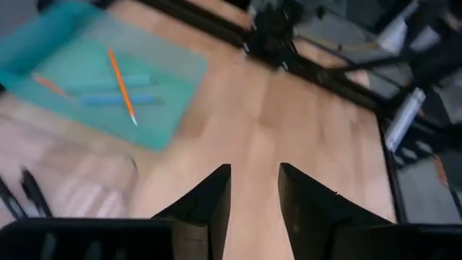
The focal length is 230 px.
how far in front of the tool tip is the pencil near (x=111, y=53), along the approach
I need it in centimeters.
about 35.6 cm

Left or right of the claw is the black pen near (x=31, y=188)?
left

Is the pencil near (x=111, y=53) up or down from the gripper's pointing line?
up

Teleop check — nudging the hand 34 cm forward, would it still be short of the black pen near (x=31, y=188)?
no

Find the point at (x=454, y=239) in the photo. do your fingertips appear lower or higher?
higher

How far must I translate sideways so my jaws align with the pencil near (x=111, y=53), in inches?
left 9.3 in

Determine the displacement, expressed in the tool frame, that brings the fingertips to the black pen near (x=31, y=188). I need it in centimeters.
left 25.1 cm, then down 10.1 cm, then forward 13.9 cm

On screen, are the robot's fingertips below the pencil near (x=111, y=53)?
yes

